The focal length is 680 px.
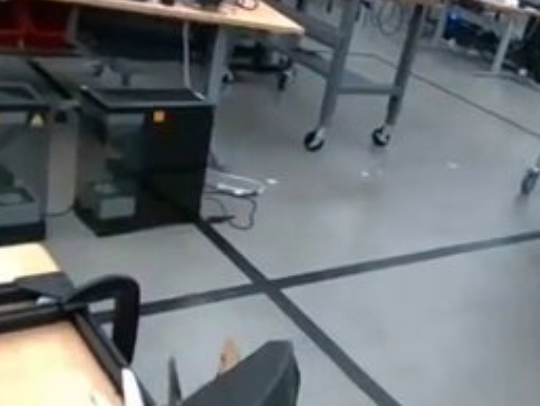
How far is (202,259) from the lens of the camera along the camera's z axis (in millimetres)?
2732

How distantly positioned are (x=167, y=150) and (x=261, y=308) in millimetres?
778

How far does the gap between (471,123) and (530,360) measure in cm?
318.1

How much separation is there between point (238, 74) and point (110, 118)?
273.7 cm

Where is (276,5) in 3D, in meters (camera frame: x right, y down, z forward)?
(0.050, -1.097, 3.917)

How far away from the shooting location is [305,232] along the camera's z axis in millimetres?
3097

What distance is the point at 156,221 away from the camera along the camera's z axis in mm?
2954

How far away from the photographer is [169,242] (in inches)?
110.79

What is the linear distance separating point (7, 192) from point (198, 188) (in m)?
0.756

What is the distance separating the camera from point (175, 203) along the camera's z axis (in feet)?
9.734

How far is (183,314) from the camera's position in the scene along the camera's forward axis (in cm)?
236.7

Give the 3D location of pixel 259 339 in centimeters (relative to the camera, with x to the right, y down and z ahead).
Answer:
(-3.0, 46.3, 230.1)

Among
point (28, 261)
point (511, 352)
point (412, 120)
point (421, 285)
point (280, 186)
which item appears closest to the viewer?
point (28, 261)

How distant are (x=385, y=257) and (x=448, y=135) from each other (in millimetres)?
2199

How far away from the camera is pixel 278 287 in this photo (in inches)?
103.72

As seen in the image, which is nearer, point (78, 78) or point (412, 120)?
point (78, 78)

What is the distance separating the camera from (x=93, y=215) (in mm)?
2810

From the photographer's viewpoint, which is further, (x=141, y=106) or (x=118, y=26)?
(x=118, y=26)

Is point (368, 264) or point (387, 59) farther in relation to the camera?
point (387, 59)

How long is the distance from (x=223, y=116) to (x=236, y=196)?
3.963 feet

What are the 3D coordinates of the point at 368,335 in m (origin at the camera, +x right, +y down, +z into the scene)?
(0.361, 0.481, 2.426)

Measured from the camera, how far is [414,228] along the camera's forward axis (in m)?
3.350

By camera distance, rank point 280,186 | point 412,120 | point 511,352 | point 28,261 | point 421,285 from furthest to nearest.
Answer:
point 412,120
point 280,186
point 421,285
point 511,352
point 28,261
